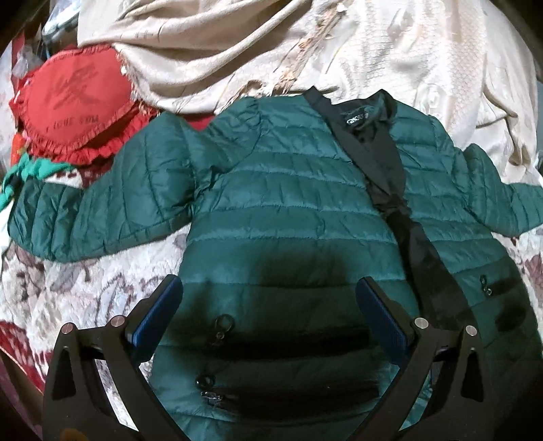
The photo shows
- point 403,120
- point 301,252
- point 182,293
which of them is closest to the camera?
point 182,293

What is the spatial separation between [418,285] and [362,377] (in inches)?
3.52

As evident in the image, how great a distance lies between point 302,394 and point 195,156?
239 mm

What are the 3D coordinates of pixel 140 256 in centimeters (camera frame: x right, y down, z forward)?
(-13.8, 3.6, 19.2)

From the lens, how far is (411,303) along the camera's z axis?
0.133 metres

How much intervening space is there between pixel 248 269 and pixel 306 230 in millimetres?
66

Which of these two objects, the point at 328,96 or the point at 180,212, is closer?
the point at 180,212

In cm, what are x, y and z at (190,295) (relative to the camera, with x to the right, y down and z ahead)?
(-5.9, 5.5, 14.4)

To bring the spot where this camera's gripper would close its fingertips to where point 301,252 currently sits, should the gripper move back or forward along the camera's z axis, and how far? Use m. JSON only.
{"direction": "forward", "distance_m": 0.041}

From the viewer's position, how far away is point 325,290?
0.147 m

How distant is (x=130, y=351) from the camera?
0.054 m

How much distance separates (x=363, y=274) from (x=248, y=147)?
0.213 metres

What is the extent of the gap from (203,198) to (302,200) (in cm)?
10.8

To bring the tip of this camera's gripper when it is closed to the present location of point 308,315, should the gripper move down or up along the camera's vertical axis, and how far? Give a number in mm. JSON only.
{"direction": "down", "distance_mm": 30}

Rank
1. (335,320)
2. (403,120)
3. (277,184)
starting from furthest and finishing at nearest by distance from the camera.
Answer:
(403,120) > (277,184) > (335,320)

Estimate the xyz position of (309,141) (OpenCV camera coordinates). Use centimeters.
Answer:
(5.7, -11.9, 28.4)

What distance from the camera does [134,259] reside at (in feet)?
0.623

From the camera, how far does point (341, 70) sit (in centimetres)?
31.1

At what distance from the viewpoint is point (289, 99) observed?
0.990ft

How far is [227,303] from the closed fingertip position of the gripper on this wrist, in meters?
0.038

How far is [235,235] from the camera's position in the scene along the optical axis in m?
0.182

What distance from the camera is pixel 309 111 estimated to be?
29.8cm

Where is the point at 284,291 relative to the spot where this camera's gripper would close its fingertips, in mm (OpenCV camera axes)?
(11, 15, 16)

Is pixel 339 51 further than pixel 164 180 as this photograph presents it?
Yes

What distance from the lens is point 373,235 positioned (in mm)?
190

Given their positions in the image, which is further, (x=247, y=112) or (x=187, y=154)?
(x=247, y=112)

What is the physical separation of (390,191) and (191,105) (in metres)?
0.372
